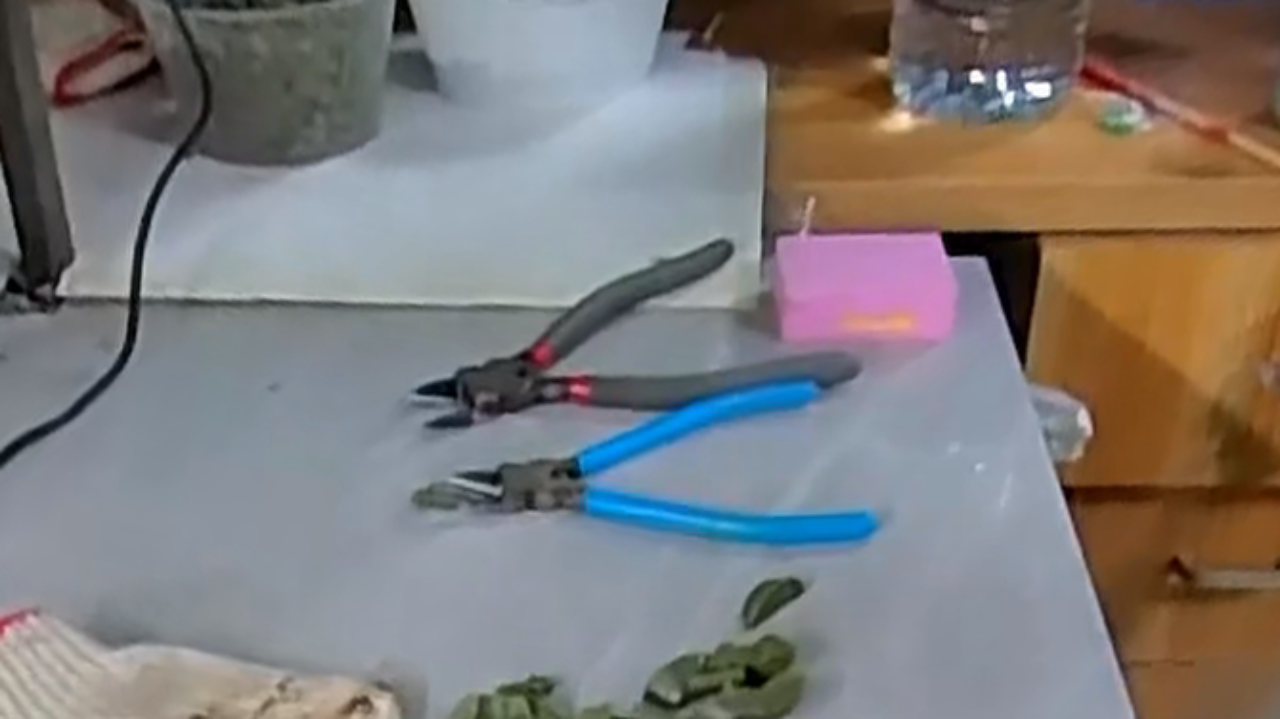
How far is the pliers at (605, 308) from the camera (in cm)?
65.4
